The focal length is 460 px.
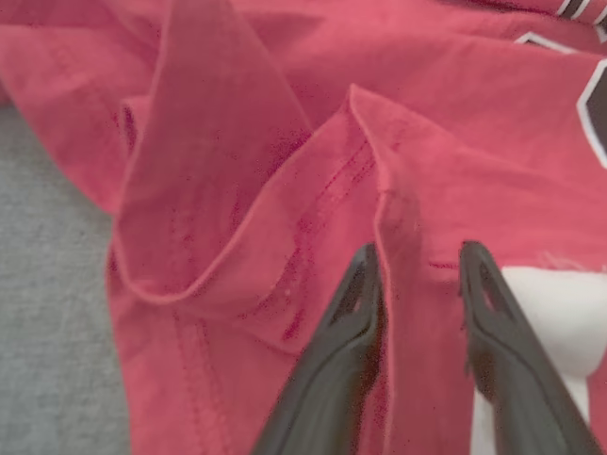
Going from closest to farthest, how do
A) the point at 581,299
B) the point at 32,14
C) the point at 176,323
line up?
the point at 581,299 < the point at 176,323 < the point at 32,14

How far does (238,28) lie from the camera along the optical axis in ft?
0.341

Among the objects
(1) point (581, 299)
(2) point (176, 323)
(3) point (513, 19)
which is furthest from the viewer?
(3) point (513, 19)

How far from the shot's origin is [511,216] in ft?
0.372

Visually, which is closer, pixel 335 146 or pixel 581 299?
pixel 581 299

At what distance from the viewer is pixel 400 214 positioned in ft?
0.343

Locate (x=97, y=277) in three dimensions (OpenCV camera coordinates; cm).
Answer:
(-4.7, 1.1, 12.2)

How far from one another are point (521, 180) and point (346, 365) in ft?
0.252

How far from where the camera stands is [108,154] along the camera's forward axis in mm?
123

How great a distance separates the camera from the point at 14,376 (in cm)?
11.1

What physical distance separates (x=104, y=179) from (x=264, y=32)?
54mm

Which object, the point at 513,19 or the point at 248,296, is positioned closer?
the point at 248,296

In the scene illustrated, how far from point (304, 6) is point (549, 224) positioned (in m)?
0.125

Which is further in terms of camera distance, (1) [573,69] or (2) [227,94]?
(1) [573,69]

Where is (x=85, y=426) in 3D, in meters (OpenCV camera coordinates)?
(-0.042, 0.039, 0.104)

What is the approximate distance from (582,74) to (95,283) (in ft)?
0.482

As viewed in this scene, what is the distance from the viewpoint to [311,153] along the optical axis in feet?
0.386

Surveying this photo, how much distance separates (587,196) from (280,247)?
0.084 m

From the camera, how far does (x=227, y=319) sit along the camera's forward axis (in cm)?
10.6

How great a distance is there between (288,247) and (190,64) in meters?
0.042

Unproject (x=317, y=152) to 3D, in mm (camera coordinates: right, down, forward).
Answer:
(4, -19, 118)

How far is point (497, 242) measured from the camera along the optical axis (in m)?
0.109

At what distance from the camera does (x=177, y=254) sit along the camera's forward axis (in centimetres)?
10.3
